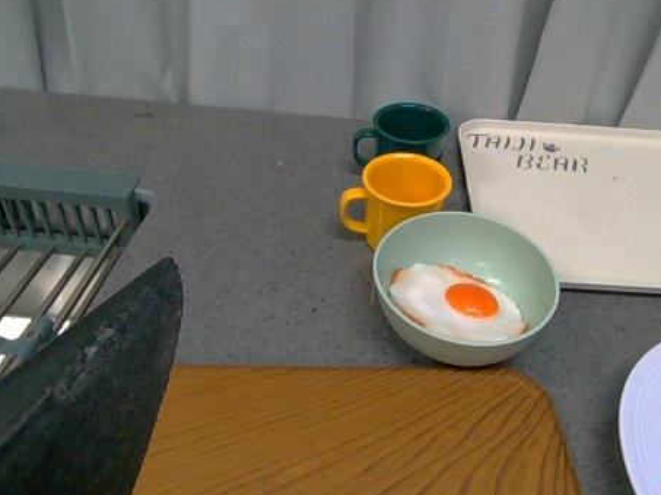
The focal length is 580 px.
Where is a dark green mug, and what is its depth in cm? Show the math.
Location: (407, 127)
Edge pixels: (355, 136), (449, 127)
Span in pixels = √((449 − 355)² + (136 − 127)²) = 94 px
True span ≈ 9.4 cm
Distance from the camera = focal length × true span / span in pixels = 580 × 9.4 / 94 = 58.0 cm
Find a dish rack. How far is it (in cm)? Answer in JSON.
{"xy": [19, 251], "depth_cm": 59.2}
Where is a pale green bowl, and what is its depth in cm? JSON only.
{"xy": [473, 244], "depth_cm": 47.2}
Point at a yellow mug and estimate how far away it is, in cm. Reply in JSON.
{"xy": [407, 186], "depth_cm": 52.3}
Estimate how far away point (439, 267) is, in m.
0.470
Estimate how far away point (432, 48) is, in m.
0.665
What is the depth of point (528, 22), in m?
0.643
